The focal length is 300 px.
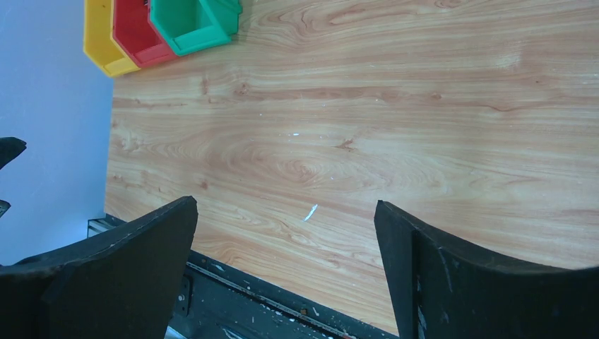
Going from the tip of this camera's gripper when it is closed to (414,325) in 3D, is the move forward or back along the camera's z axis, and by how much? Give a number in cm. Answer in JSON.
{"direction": "back", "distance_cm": 5.0}

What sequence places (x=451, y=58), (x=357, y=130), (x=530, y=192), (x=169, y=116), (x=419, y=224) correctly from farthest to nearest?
(x=169, y=116) → (x=357, y=130) → (x=451, y=58) → (x=530, y=192) → (x=419, y=224)

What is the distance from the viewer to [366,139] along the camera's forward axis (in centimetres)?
35.2

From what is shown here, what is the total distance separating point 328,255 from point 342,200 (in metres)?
0.072

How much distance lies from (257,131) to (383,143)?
0.188 metres

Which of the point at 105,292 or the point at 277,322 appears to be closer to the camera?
the point at 105,292

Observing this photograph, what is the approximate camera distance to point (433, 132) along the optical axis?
312 mm

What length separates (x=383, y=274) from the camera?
1.110 ft

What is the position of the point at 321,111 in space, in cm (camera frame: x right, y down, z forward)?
(3.2, -7.1, 38.6)

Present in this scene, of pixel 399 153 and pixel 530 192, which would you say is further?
pixel 399 153

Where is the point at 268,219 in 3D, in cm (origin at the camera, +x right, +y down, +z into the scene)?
(-3.9, 7.3, 43.0)

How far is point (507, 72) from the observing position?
27.8 cm

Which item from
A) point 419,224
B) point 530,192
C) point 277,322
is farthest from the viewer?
point 277,322

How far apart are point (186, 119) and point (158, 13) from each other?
0.169 meters

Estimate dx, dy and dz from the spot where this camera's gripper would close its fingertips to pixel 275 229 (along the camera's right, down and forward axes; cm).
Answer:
(-2.3, 6.8, 27.3)

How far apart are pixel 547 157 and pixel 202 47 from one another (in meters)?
0.466

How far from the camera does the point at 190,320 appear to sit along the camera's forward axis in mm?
520

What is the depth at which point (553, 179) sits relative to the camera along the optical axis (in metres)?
0.258

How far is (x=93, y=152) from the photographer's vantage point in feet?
2.365

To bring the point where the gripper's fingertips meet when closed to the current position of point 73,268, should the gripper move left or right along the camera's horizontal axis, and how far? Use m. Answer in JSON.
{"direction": "left", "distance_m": 0.045}

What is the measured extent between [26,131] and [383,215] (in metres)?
0.767

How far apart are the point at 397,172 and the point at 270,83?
220mm

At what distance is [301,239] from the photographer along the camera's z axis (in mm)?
398

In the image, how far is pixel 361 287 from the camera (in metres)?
0.352

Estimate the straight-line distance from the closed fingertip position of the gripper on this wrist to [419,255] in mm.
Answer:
71

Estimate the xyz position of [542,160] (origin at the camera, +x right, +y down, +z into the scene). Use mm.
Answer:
(216, -6, 262)

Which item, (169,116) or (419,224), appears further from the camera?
(169,116)
